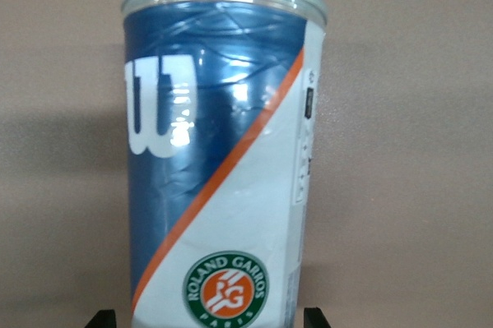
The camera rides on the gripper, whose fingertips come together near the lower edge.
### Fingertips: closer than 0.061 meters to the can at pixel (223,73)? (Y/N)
N

